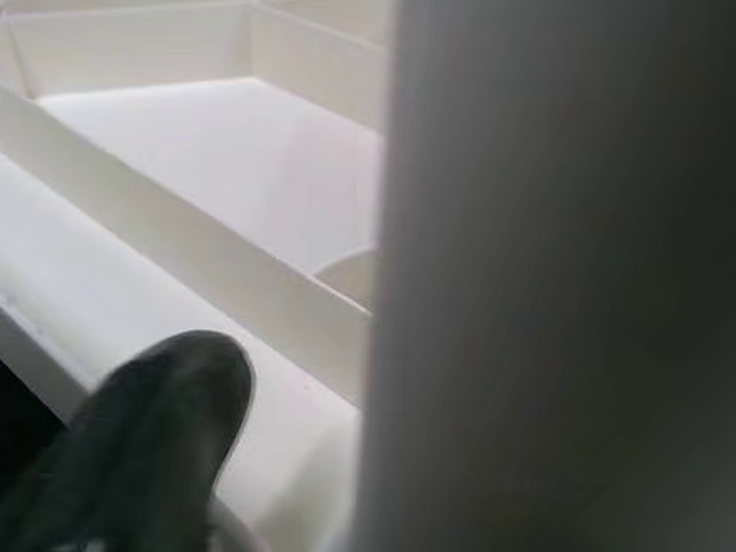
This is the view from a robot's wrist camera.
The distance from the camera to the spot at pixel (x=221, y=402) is eight centimetres.
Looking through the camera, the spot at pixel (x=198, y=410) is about seven centimetres away.
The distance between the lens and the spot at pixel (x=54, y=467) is seven centimetres.
